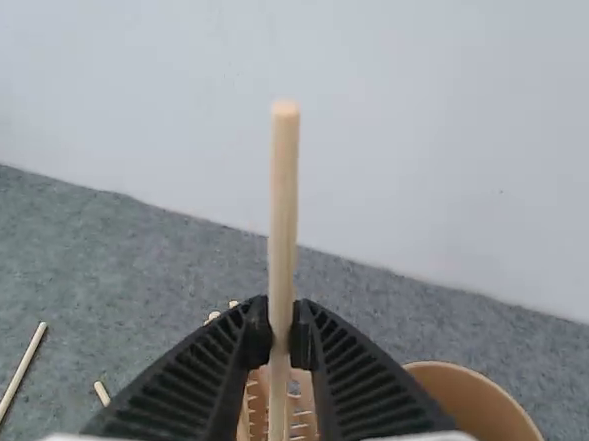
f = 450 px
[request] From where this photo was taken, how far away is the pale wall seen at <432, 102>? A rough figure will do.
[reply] 15 inches
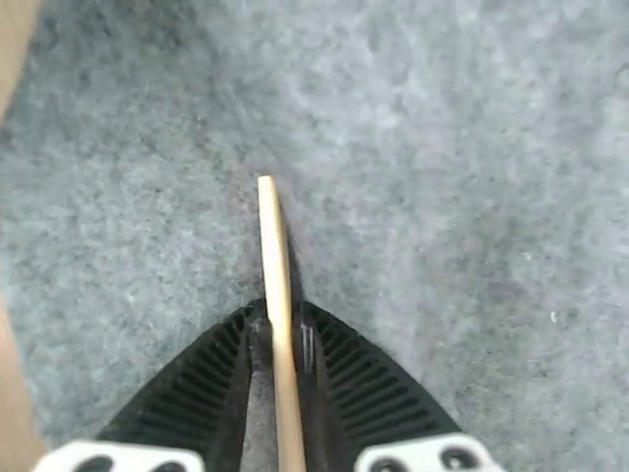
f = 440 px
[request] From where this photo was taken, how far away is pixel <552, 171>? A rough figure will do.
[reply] 5 inches
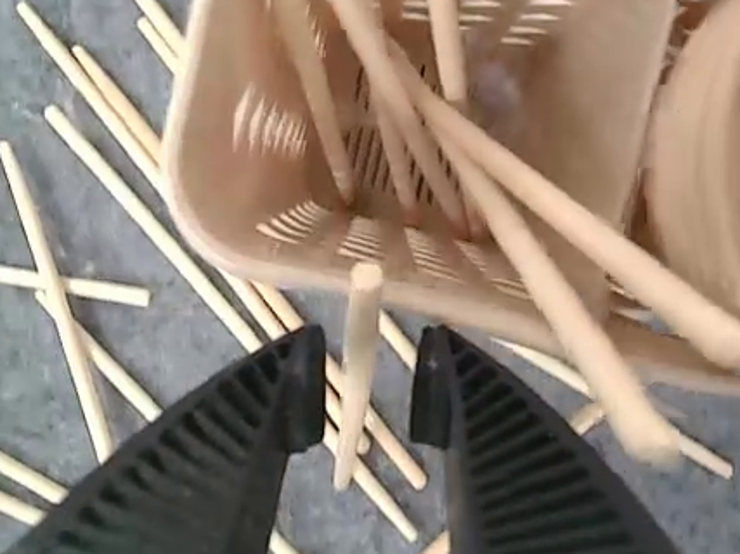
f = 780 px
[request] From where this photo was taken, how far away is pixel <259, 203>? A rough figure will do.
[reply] 6 inches
